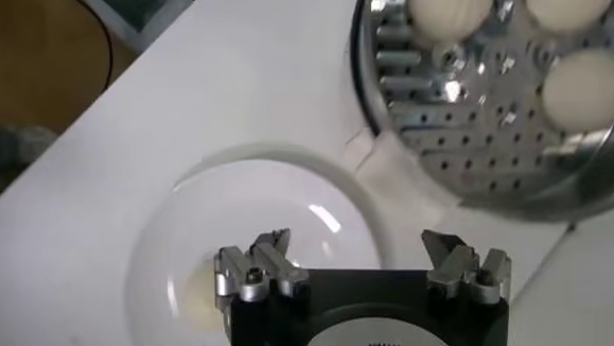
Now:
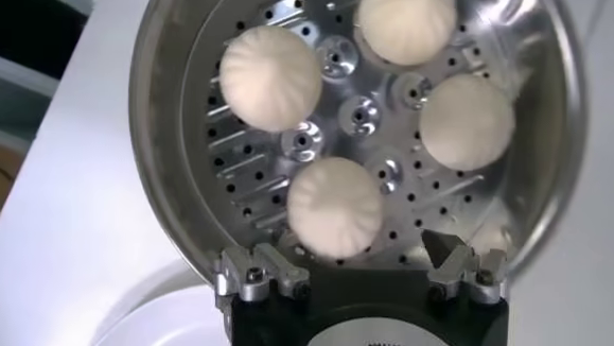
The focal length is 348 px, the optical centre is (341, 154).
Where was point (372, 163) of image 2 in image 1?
[496, 99]
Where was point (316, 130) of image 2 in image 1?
[460, 56]
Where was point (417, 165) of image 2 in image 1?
[531, 113]
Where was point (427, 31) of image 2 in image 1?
[589, 0]
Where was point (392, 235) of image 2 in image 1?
[492, 162]
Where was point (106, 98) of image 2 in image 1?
out of view
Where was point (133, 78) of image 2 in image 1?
out of view
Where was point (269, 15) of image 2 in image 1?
out of view
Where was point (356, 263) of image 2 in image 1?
[456, 173]
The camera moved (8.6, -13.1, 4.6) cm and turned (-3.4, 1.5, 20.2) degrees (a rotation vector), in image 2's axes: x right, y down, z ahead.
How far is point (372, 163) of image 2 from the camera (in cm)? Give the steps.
Same point in image 1: (496, 99)
Lens distortion: small
Corrected for the turn = (496, 99) rotated by (3.4, -1.5, -20.2) degrees = (456, 30)
Disparity in y = 30 - 163 = -133 px
Pixels from centre = 30 - 154 = -124 px
Depth = (focal length * move down - pixels from centre * move ahead) / disparity = (348 * (-13.1) - (-124) * 4.6) / (-133) = (-4558.8 - (-570.4)) / (-133) = -3988.4 / (-133) = 30.0 cm
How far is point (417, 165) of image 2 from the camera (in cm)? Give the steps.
Same point in image 1: (531, 113)
Lens distortion: small
Corrected for the turn = (531, 113) rotated by (3.4, -1.5, -20.2) degrees = (493, 31)
Disparity in y = 31 - 165 = -134 px
Pixels from centre = 31 - 154 = -123 px
Depth = (focal length * move down - pixels from centre * move ahead) / disparity = (348 * (-13.1) - (-123) * 4.6) / (-134) = (-4558.8 - (-565.8)) / (-134) = -3993 / (-134) = 29.8 cm
